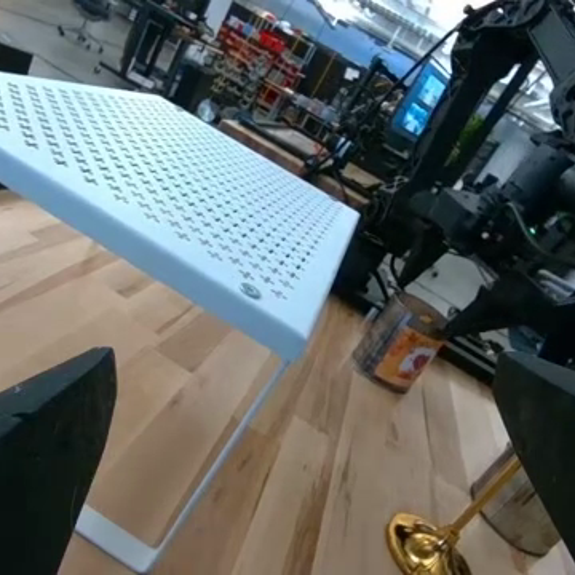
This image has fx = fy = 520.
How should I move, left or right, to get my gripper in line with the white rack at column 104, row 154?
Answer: Confirmed: left.
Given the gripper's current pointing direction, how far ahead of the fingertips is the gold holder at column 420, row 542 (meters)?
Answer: Looks like 0.176 m.
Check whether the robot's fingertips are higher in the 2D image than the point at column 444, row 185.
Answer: No.
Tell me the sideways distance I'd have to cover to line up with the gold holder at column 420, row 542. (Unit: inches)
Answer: Best guess: 3.9 in to the right.
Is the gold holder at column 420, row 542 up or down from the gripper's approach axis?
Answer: Go down.
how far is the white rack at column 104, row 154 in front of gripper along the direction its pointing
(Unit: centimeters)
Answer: Close to 17.0 cm.
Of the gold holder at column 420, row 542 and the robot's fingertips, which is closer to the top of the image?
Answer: The robot's fingertips are nearer the top of the image than the gold holder at column 420, row 542.
